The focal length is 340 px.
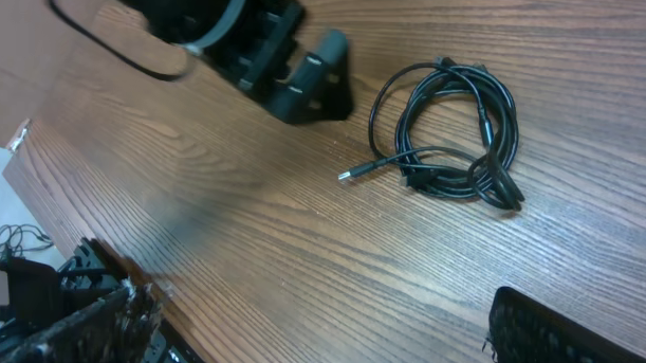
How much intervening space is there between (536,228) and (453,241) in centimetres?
6.7

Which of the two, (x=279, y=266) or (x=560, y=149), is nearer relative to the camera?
(x=560, y=149)

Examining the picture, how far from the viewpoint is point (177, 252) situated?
1.477 ft

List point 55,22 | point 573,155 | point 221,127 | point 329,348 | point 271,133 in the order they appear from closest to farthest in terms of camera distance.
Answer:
point 573,155
point 329,348
point 271,133
point 221,127
point 55,22

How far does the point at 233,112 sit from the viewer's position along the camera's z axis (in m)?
0.47

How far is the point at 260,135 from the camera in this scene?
1.444 ft

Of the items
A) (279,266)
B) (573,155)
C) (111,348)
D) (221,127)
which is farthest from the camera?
(221,127)

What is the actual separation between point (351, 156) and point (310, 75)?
171 mm

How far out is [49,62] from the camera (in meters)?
0.73

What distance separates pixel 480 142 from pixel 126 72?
2.030 ft

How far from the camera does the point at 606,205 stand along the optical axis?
0.26 metres

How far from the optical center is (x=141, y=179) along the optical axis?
0.53 metres

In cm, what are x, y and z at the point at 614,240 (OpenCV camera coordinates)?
(22.0, 4.5, 25.4)

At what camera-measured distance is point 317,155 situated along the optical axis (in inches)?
15.48

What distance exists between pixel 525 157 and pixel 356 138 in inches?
6.45

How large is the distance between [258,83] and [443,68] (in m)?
0.20

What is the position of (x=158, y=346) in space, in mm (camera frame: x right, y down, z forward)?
(-188, 188, 392)

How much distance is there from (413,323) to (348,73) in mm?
219

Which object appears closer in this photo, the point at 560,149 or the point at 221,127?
the point at 560,149

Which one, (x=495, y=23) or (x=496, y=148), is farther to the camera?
(x=495, y=23)

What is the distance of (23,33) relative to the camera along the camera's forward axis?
2.248ft

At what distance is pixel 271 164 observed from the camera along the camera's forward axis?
0.42m

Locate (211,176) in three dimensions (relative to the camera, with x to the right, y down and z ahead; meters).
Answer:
(-0.148, -0.007, 0.458)
